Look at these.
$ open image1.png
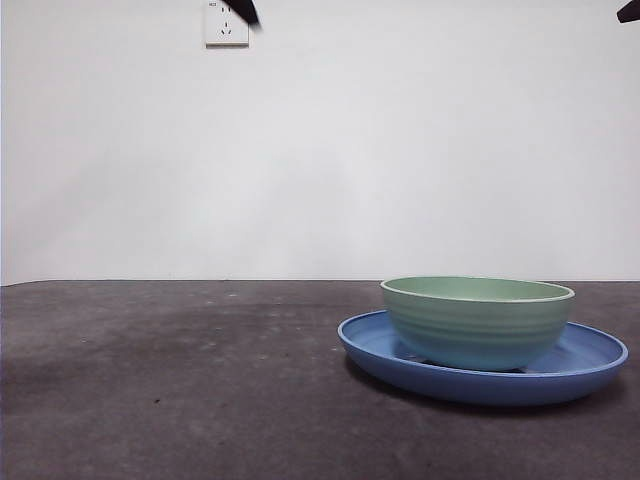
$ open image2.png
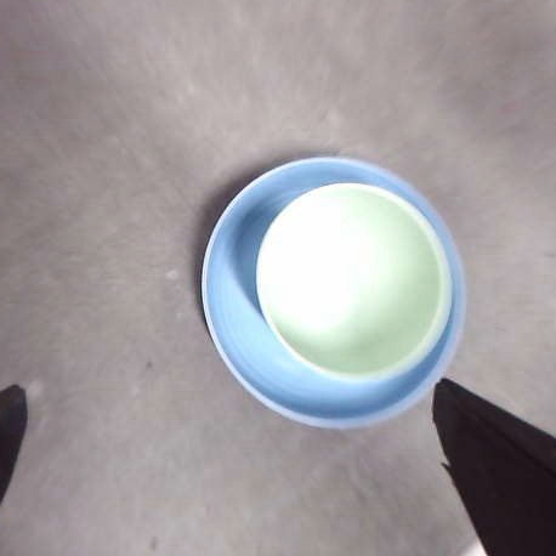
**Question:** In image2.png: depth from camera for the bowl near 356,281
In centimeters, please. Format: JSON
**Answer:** {"result_cm": 43.6}

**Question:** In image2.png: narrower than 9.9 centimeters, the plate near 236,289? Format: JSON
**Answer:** {"result": false}

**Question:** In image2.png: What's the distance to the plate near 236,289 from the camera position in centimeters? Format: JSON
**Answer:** {"result_cm": 41.8}

